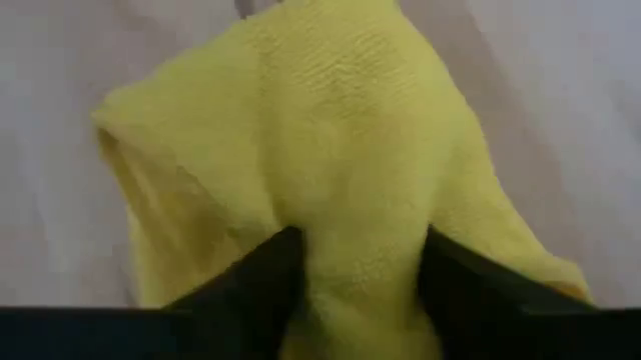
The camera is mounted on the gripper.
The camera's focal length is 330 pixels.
Give an estimate of the distance between the spot at pixel (212, 176) and the spot at pixel (184, 123). Measure in millimetres.
Around 20 millimeters
I want to know how far the spot at pixel (577, 79) is from the camera. Measure in millimetres.
Around 111 millimeters
I want to know how far the spot at pixel (212, 176) is from the camera. Measure in millimetres.
Around 103 millimeters
Checking: how far is the spot at pixel (219, 224) from the spot at pixel (577, 79) in millimetres?
Around 130 millimeters
If I'm looking through this camera, how far away is the spot at pixel (184, 123) in millimetres?
Around 105 millimeters
